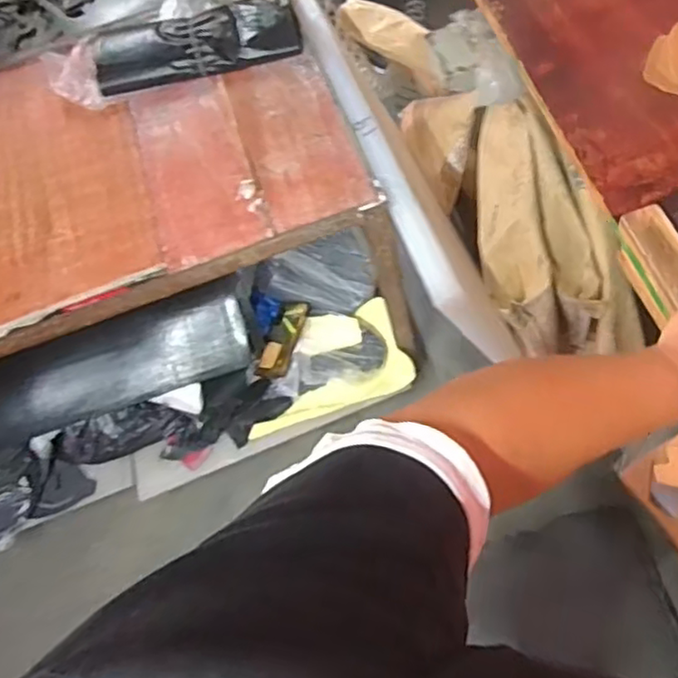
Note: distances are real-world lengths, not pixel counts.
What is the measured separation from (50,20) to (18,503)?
1263mm

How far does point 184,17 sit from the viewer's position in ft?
3.28

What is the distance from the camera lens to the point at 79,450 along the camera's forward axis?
135.3 centimetres

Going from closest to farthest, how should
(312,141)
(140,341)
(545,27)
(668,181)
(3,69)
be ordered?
(668,181) → (545,27) → (312,141) → (3,69) → (140,341)

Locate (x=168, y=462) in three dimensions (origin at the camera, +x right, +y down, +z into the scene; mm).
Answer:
(-322, 227, 1372)

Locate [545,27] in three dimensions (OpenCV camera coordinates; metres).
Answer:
(0.214, -0.322, 0.611)

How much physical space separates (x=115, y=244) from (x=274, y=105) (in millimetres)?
294

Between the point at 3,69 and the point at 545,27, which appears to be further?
the point at 3,69

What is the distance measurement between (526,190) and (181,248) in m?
0.52

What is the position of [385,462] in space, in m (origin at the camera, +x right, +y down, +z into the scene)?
(0.022, 0.053, 0.301)

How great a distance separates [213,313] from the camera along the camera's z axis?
1.31 meters

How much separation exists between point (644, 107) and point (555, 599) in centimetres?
97.7

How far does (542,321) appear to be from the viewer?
1010mm

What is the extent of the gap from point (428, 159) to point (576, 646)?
3.151ft

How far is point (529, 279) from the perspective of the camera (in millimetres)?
984

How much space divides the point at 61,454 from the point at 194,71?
2.585ft

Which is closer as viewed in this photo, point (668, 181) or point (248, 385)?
point (668, 181)

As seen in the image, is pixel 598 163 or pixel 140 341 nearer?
pixel 598 163

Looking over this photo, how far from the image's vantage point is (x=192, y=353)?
1.33 meters

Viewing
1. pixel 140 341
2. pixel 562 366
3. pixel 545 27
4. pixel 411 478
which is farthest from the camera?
pixel 140 341

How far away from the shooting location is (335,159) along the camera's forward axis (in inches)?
34.44

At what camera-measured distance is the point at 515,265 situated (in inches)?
38.98

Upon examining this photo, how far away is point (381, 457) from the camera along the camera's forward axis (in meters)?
0.30
